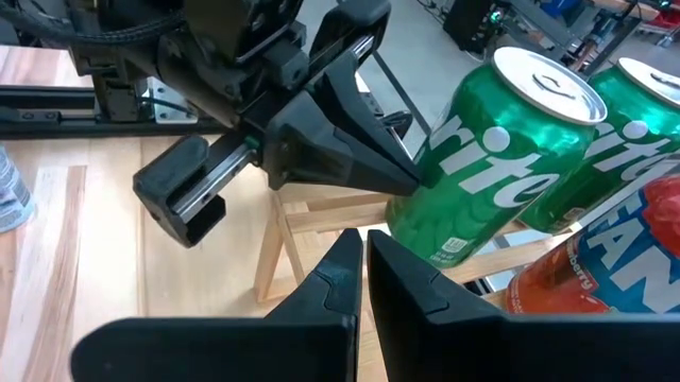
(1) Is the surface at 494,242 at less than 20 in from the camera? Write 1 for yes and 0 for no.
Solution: 1
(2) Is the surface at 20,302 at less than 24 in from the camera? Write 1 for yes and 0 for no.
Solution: 1
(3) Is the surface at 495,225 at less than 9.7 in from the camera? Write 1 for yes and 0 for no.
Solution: 1
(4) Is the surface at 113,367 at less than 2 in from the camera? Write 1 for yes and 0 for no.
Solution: 1
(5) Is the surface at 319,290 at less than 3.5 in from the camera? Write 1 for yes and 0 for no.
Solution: 1
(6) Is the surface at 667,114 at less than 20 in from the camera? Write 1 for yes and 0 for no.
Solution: 1
